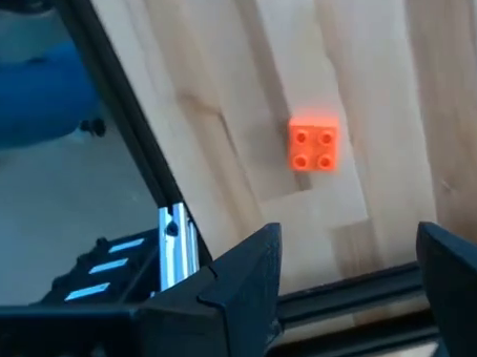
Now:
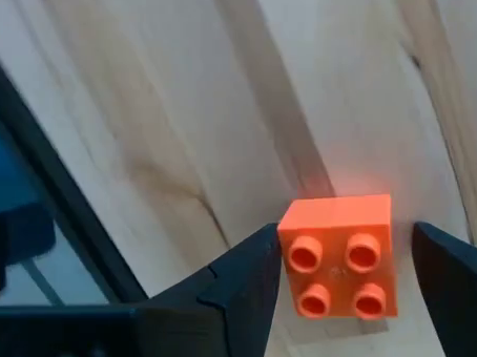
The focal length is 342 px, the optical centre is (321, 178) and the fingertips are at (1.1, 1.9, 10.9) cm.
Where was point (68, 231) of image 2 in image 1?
[129, 135]
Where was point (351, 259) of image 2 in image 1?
[321, 140]
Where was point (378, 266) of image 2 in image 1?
[331, 143]
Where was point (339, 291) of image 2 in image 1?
[314, 154]
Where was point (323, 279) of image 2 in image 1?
[307, 148]
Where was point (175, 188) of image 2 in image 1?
[205, 109]
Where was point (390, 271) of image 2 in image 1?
[335, 146]
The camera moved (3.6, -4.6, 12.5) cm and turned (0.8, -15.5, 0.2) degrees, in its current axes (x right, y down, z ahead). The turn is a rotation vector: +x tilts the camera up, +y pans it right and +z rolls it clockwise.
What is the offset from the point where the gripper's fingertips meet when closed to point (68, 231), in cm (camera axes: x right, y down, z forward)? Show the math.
In image 1: (129, 135)
Lens distortion: small
With the camera's turn undone = (129, 135) rotated by (-0.8, 15.5, -0.2) degrees = (237, 144)
Shift in x = 237 - 68 = 169 px
Pixels from centre = 237 - 321 = -84 px
Depth = (focal length · move right - pixels from centre · move ahead) / shift = (342 · 3.6 - (-84) · 12.5) / 169 = (1231.2 - (-1050)) / 169 = 2281.2 / 169 = 13.5 cm
Right of the camera = (x - centre x) · depth / focal length = (68 - 321) · 13.5 / 342 = -10.0 cm
Down from the camera = (y - centre y) · depth / focal length = (231 - 178) · 13.5 / 342 = 2.1 cm
Offset = (right, down, depth) - fingertips = (-10.0, 2.1, 13.5) - (1.1, 1.9, 10.9) = (-11.1, 0.2, 2.6) cm
Between the fingers? no
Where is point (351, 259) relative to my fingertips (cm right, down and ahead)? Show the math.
In image 1: (321, 140)
Lens distortion: small
With the camera's turn undone = (321, 140) rotated by (-0.8, 15.5, -0.2) degrees = (416, 143)
Shift in y = 143 - 259 = -116 px
Pixels from centre = 143 - 178 = -35 px
Depth = (focal length · move down - pixels from centre · move ahead) / shift = (342 · (-4.6) - (-35) · 12.5) / (-116) = (-1573.2 - (-437.5)) / (-116) = -1135.7 / (-116) = 9.8 cm
Right of the camera = (x - centre x) · depth / focal length = (351 - 321) · 9.8 / 342 = 0.9 cm
Down from the camera = (y - centre y) · depth / focal length = (259 - 178) · 9.8 / 342 = 2.3 cm
Offset = (right, down, depth) - fingertips = (0.9, 2.3, 9.8) - (1.1, 1.9, 10.9) = (-0.2, 0.4, -1.1) cm
Between the fingers? yes
